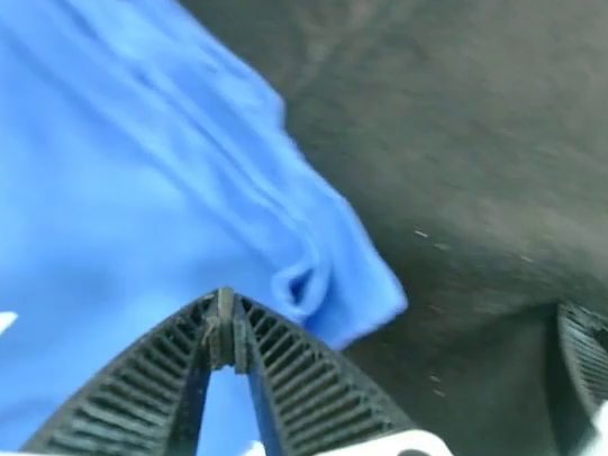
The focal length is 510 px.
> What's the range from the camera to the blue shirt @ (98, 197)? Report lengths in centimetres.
~17.6 cm.
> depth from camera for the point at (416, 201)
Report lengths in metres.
~0.181 m.
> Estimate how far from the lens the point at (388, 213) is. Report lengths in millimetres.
~182 mm.
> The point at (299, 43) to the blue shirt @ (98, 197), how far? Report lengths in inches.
~3.6 in.
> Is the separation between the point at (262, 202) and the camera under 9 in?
Yes.
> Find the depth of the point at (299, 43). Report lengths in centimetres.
~18.9 cm.
